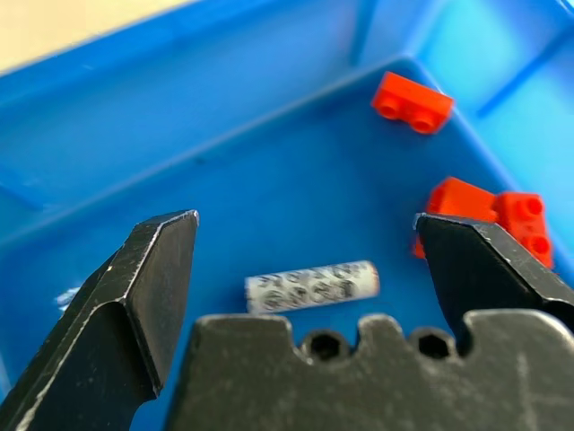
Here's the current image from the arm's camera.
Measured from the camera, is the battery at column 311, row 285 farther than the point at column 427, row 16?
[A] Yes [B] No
[B]

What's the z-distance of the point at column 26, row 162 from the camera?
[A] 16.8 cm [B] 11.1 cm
[B]

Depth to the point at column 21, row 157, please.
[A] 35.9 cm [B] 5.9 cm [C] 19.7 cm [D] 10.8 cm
[D]

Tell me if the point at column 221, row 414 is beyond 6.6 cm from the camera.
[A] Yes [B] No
[B]

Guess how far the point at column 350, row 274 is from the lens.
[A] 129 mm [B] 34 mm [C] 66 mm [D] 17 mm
[A]

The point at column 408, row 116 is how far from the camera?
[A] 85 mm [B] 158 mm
[B]

